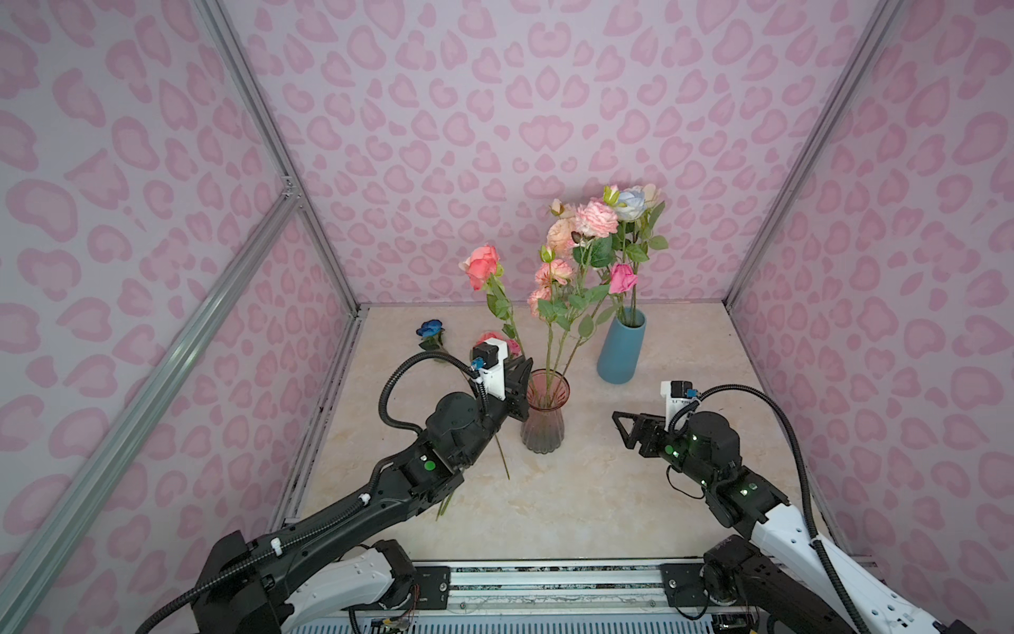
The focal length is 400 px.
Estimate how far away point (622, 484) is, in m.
0.880
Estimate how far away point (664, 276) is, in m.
1.197
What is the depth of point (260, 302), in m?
0.860
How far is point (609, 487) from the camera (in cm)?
87.3
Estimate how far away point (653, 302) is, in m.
1.254
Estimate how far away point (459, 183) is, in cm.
97.4
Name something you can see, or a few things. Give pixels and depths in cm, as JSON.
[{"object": "teal ceramic vase", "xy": [617, 364], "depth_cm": 103.9}, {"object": "aluminium frame diagonal strut", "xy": [246, 257], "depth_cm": 77.2}]
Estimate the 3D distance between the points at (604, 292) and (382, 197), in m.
0.640
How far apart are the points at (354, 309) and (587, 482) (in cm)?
87.4
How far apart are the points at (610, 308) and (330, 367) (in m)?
0.845
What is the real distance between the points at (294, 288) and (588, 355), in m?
0.779
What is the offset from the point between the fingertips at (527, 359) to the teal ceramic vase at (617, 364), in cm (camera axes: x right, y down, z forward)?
24.1, 3.4, 34.3
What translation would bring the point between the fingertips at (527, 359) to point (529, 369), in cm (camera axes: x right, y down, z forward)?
0.3, 1.7, -1.2
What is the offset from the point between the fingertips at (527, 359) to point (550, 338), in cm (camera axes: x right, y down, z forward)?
4.5, -3.6, 7.5
